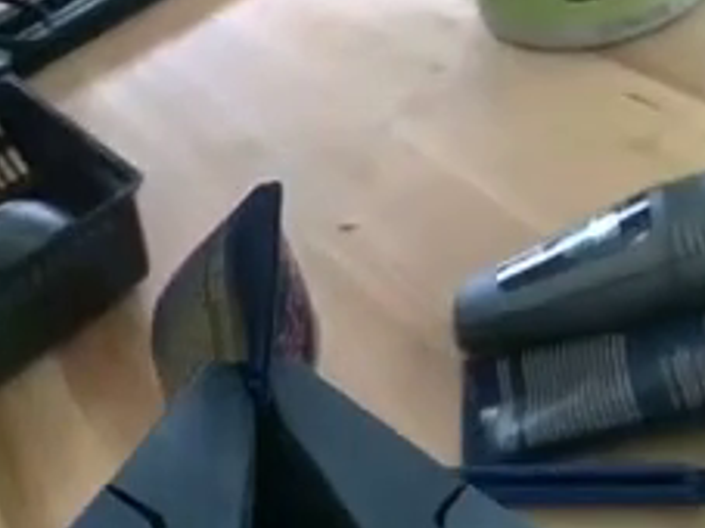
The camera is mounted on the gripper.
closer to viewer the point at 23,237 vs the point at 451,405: The point at 451,405.
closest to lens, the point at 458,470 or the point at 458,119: The point at 458,470.
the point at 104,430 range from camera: 0.370 metres.
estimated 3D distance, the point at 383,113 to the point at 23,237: 0.174 metres.
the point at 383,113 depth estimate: 0.469 metres.
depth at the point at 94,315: 0.411 metres.
